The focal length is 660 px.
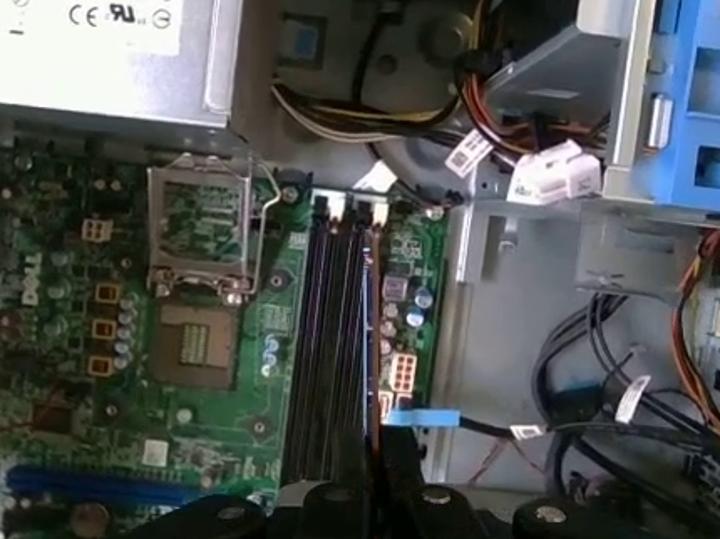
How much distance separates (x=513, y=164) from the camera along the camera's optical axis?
0.313 meters

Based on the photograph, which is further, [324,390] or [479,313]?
[479,313]

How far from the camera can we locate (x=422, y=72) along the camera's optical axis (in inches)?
13.09

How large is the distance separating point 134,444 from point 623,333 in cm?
26.1

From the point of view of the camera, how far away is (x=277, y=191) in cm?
30.4

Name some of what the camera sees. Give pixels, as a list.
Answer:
- ram [374,375]

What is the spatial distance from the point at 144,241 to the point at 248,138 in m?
0.117

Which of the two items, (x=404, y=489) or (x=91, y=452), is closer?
(x=404, y=489)

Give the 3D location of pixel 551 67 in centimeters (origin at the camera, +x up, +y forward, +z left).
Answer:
(6.9, 22.6, -6.5)

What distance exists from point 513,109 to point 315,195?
10.2cm

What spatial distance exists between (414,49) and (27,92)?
0.675 ft

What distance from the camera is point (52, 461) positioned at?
0.330m

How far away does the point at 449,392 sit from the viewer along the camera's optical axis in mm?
355

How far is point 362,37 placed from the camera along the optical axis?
0.328 m

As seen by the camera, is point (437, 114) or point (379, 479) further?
point (437, 114)

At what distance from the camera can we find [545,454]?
0.355 meters

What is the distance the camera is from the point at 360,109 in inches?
12.73

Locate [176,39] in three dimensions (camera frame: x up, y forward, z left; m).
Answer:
(0.063, 0.176, 0.050)
